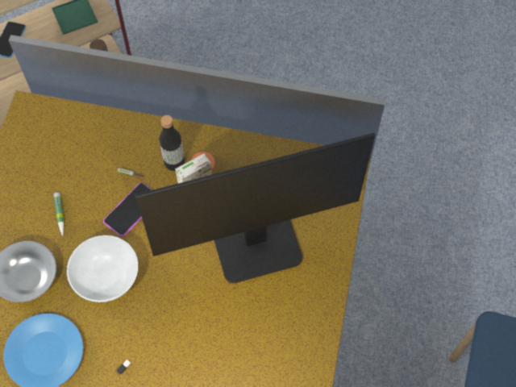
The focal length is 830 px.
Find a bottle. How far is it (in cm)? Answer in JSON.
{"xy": [171, 144], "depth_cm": 227.5}
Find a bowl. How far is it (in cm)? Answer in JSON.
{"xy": [102, 268], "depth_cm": 226.5}
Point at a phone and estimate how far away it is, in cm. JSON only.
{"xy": [126, 212], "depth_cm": 233.6}
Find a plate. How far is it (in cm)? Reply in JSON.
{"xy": [43, 351], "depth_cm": 216.4}
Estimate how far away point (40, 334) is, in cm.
218.3
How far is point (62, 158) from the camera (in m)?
2.422
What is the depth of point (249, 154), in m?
2.428
